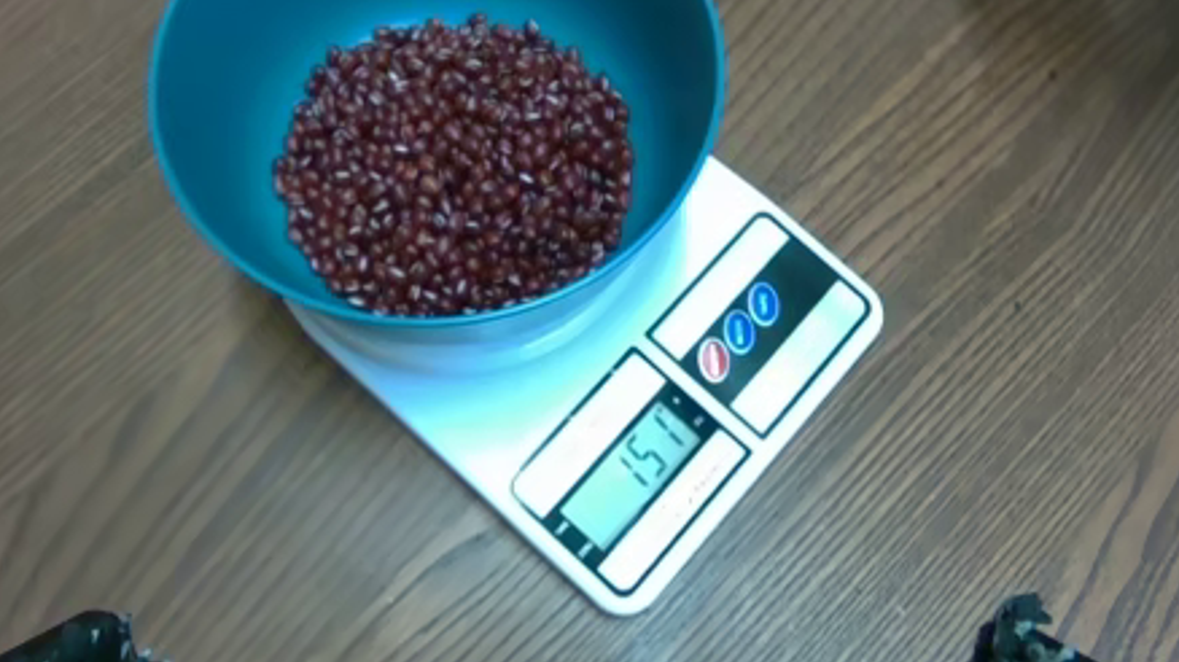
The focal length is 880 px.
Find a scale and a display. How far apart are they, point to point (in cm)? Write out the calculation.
Scale: pixel (612, 418), depth ~ 30.3 cm
Display: pixel (636, 469), depth ~ 30.0 cm
Difference across the image ~ 1.9 cm
Depth difference = 30.3 - 30.0 = 0.3 cm
Straight-line distance = sqrt(difference across the image**2 + depth difference**2) = sqrt(1.9**2 + 0.3**2) = 1.9 cm
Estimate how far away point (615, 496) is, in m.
0.297
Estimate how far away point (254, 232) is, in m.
0.279
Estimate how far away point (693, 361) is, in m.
0.310
